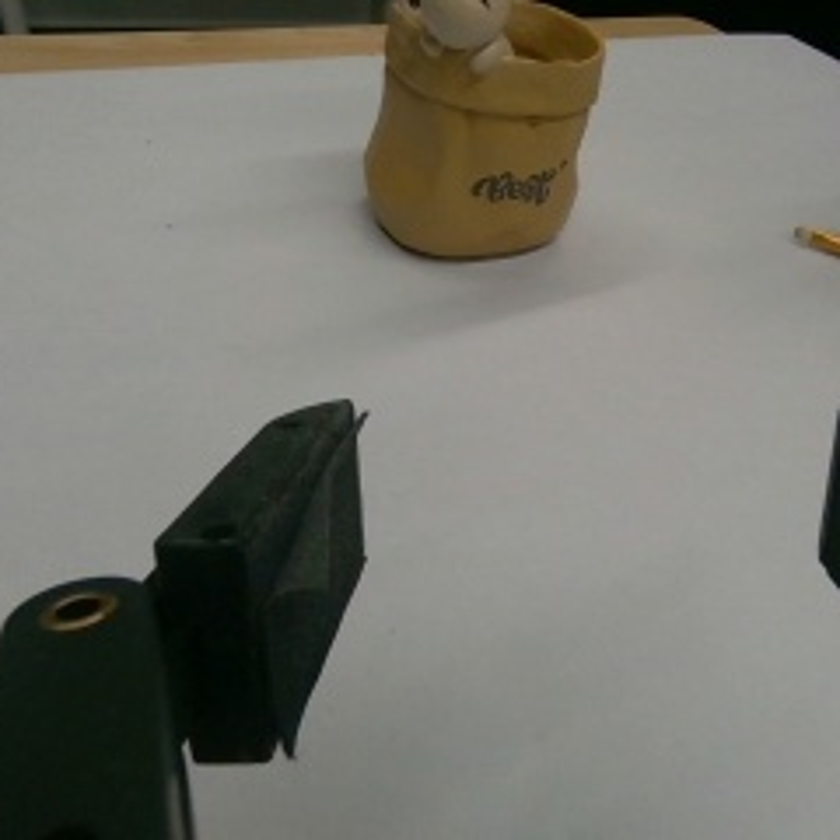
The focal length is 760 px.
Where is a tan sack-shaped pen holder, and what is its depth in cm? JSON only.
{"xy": [477, 134], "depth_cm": 26.2}
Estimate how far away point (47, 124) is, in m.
0.314
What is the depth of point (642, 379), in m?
0.269
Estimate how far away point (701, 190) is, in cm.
38.9
